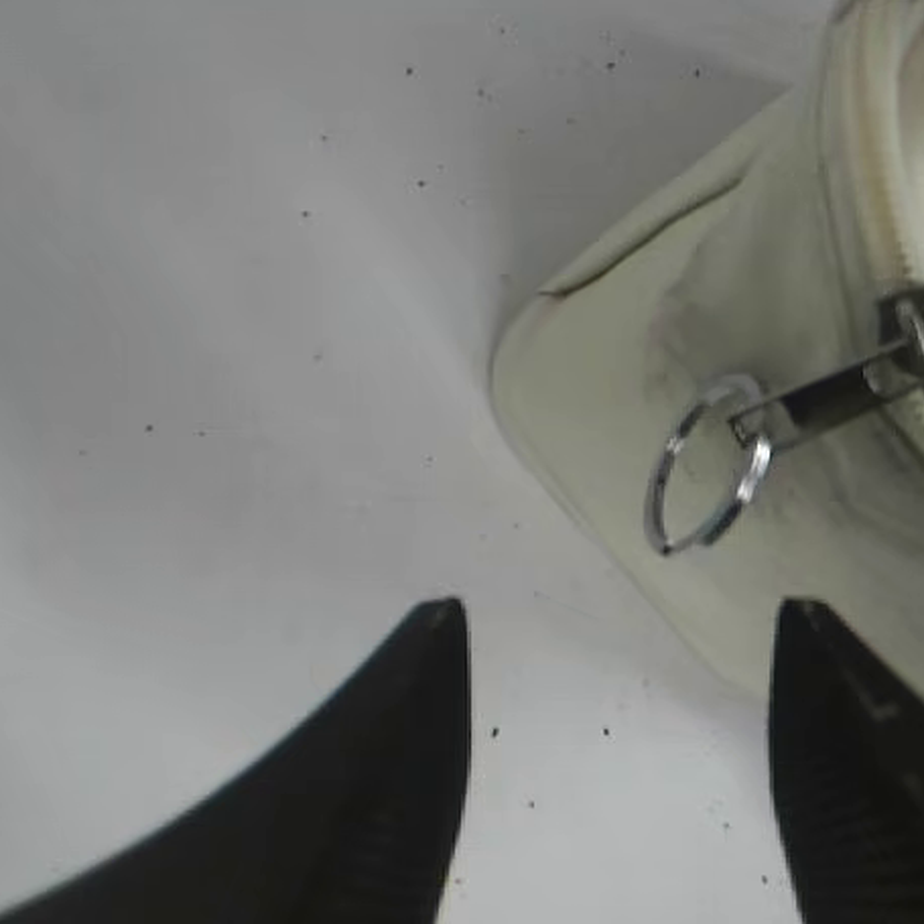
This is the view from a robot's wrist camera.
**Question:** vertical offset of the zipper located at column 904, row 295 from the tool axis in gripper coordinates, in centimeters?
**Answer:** 3.8 cm up

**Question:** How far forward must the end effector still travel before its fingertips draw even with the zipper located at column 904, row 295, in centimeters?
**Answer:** 3.0 cm

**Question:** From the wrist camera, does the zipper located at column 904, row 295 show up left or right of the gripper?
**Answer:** Right

